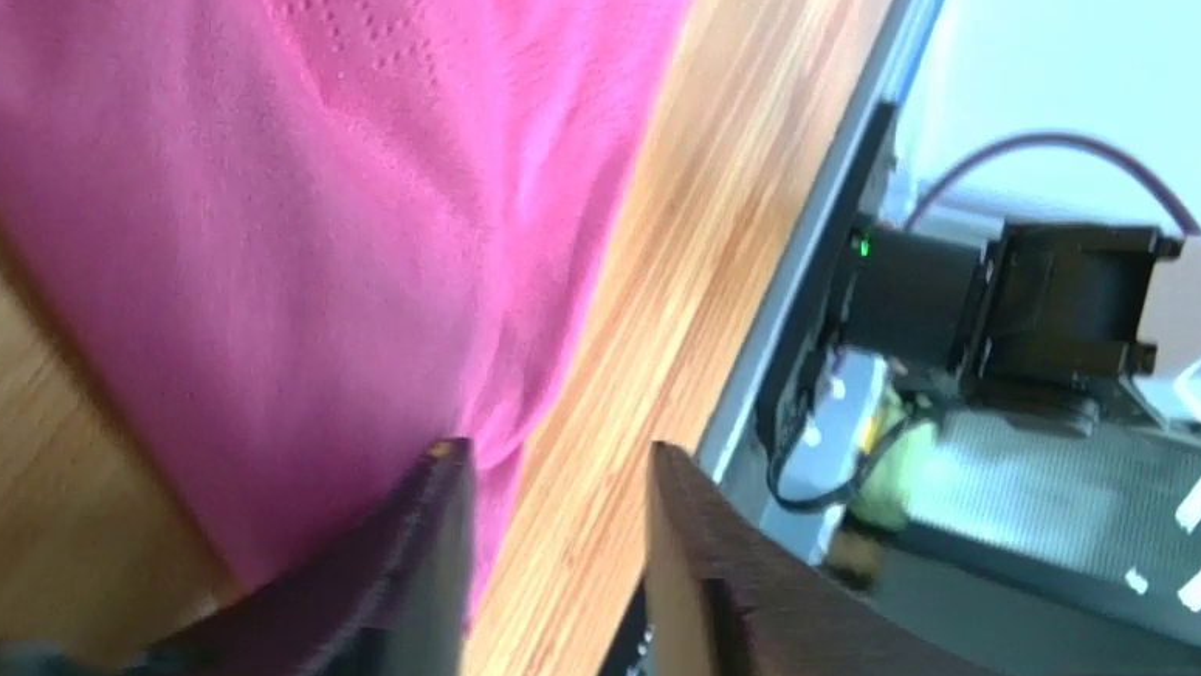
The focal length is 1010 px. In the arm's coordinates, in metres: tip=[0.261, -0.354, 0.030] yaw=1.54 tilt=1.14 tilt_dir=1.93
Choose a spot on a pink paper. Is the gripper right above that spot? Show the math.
Pink paper: pixel (276, 6)
Going straight down, the gripper lands at: (424, 426)
Gap right in the image ≈ -0.030 m
Gap up in the image ≈ 0.070 m
Image right, in the arm's axes = (cos(yaw), sin(yaw)) = (cos(1.54), sin(1.54)) = (0.031, 1.000)
Image up, in the arm's axes = (-sin(yaw), cos(yaw)) = (-1.000, 0.031)
Move = gap right · image right + gap up · image up = -0.030 · (0.031, 1.000) + 0.070 · (-1.000, 0.031) = (-0.071, -0.028) m
Target = tip + move = (0.261, -0.354) + (-0.071, -0.028) = (0.190, -0.382) m
Distance to move = √((-0.071)² + (-0.028)²) = 0.076 m
Lined up (within 0.02 m)? 0.076 ≥ 0.02, so no
